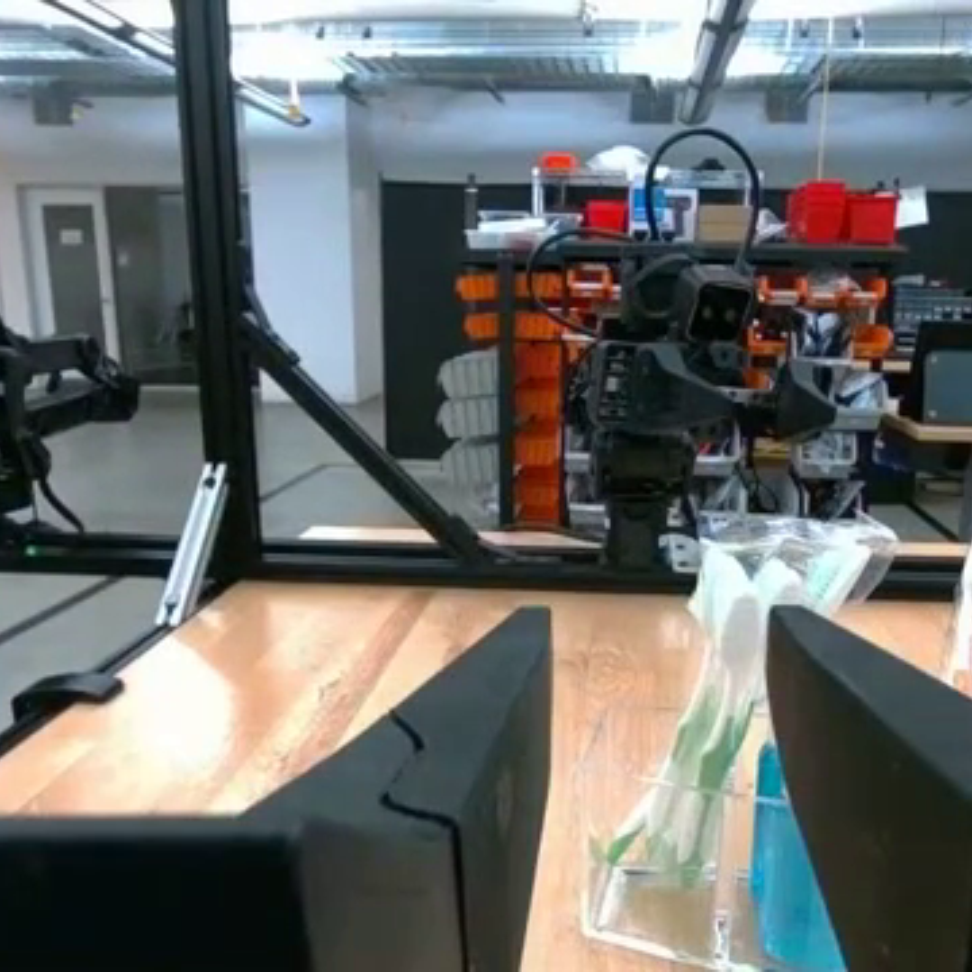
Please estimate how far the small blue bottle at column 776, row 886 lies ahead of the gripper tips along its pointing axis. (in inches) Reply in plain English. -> Around 6.5 inches to go.
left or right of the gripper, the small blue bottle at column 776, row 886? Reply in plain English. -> Looks like right.
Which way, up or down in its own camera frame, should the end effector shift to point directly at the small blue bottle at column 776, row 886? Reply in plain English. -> Down from the camera's view.
